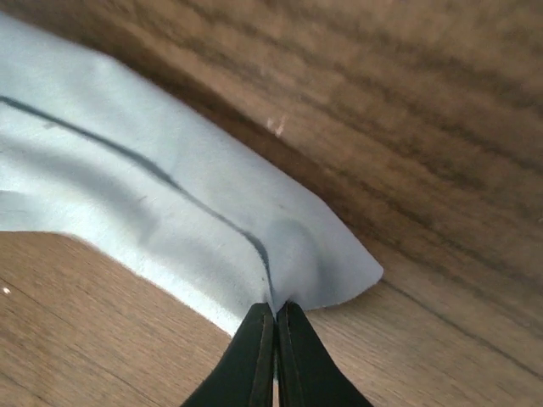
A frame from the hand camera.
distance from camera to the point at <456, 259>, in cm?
That's 8.7 centimeters.

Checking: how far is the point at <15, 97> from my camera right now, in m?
0.090 meters or so.

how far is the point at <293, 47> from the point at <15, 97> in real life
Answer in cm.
About 7.7 centimeters apart.

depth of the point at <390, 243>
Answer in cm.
9.0 centimeters.

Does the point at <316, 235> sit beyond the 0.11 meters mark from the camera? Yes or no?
no

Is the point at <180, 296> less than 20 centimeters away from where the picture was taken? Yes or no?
yes

